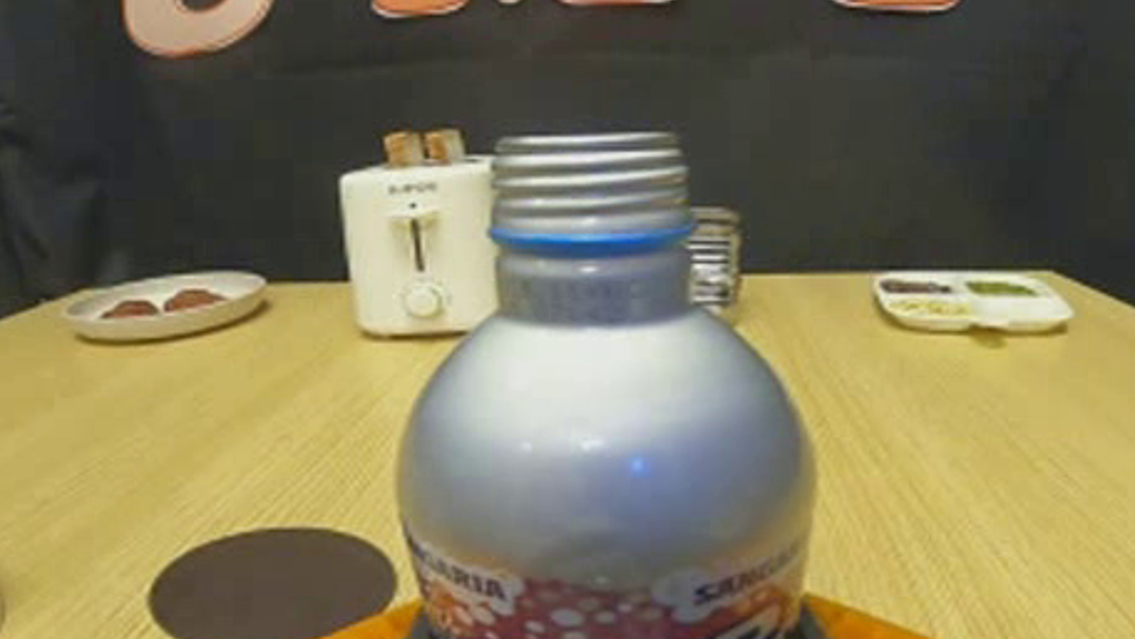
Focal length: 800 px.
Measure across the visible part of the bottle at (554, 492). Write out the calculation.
True size ~ 6.1 cm
Edges: (398, 492), (810, 492)
Apparent size = 810 - 398 = 412 px
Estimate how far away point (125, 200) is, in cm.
104.8
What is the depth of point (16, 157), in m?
0.994
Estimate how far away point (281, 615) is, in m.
0.258
